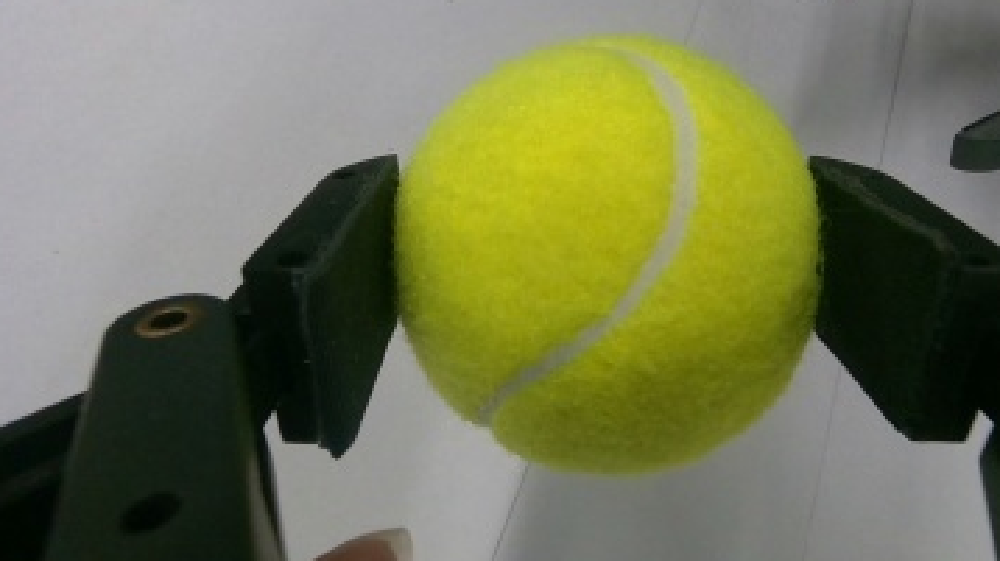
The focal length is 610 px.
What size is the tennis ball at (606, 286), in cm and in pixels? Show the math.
Real size: about 6.7 cm
Edges: (606, 37), (606, 473)
Size in pixels = 473 - 37 = 436 px
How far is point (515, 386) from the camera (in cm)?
8.6
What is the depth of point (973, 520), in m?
0.200
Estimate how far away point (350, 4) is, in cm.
27.4
